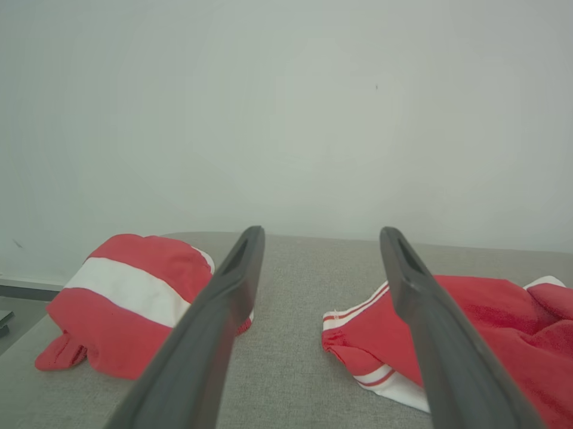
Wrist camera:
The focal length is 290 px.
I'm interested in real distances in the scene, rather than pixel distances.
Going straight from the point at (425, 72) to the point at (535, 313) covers 18.2 in.
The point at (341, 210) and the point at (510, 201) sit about 14.6 in from each other.
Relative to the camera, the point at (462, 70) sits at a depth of 20.4 in.
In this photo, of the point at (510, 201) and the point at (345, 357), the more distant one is the point at (510, 201).
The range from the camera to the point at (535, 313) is 9.6 in.
